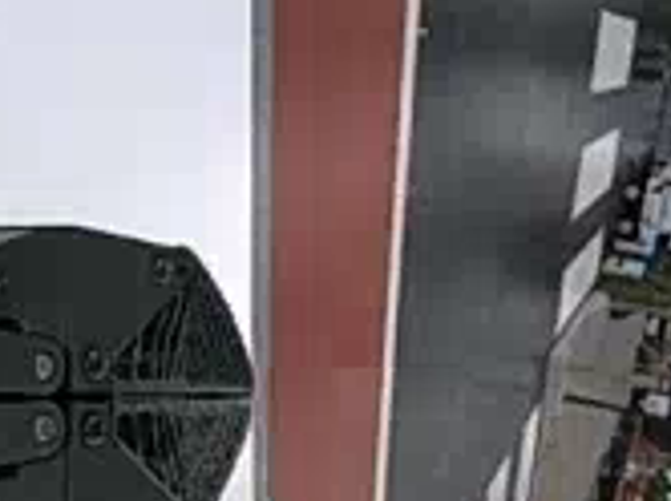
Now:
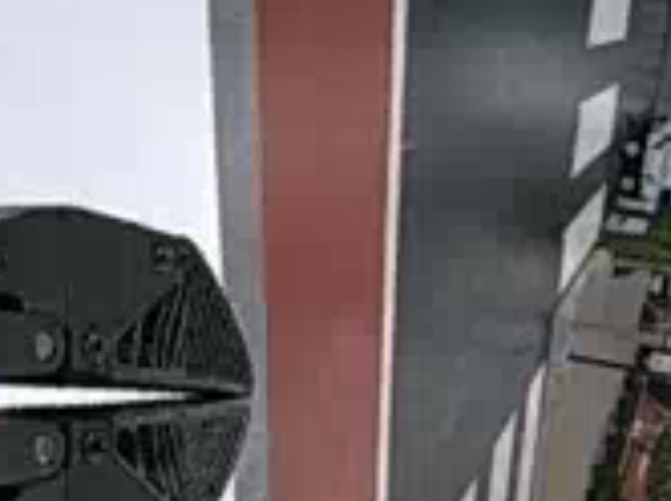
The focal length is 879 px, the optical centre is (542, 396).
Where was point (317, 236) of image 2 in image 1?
[322, 274]
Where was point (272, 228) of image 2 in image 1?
[279, 265]
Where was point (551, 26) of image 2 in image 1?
[555, 73]
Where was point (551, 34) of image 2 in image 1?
[555, 81]
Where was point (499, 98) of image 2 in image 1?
[503, 142]
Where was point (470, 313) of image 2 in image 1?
[469, 351]
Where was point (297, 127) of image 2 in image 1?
[306, 168]
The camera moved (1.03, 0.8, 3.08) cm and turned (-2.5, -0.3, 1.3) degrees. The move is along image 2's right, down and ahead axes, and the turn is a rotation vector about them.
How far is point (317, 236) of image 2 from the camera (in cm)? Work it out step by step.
Match in image 1: (322, 274)
Lens distortion: small
Corrected for the turn = (322, 274) rotated by (2.5, 0.3, -1.3) degrees = (322, 240)
Shift in x = 322 − 317 = 5 px, too small to triangulate
Estimated depth ≈ 263.7 cm
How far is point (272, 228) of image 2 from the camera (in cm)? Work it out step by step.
Match in image 1: (279, 265)
Lens distortion: small
Corrected for the turn = (279, 265) rotated by (2.5, 0.3, -1.3) degrees = (279, 232)
Shift in x = 279 − 272 = 7 px, too small to triangulate
Estimated depth ≈ 234.7 cm
